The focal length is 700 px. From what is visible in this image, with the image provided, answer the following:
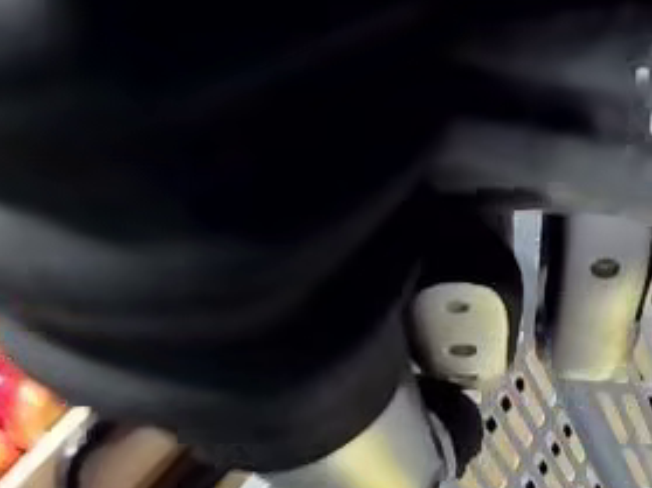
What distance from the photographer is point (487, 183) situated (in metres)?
0.068

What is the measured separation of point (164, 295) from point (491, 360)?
52 millimetres

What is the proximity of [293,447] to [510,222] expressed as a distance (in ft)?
0.129

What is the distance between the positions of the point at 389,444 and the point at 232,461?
19mm

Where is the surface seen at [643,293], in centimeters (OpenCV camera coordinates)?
(4.6, 0.6, 9.7)

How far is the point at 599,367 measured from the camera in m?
0.108

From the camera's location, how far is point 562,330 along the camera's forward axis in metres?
0.103

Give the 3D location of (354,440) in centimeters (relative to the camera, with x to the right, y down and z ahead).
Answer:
(0.3, 2.2, 7.8)

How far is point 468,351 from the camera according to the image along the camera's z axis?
0.314 feet

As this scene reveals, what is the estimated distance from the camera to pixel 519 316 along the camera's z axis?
0.308 feet

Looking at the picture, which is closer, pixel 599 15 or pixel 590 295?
pixel 599 15

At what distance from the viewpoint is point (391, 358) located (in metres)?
0.076

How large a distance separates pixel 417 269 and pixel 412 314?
12 mm

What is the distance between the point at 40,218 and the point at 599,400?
296mm

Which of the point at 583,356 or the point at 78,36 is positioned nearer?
the point at 78,36

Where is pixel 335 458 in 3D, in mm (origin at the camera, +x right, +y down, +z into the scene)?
(1, 25, 80)

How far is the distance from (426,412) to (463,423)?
0.051 feet

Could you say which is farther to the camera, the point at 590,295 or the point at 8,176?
the point at 590,295

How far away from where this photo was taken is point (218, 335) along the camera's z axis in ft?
0.212

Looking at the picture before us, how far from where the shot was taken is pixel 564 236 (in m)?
0.092

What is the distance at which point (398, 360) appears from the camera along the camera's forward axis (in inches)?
3.09
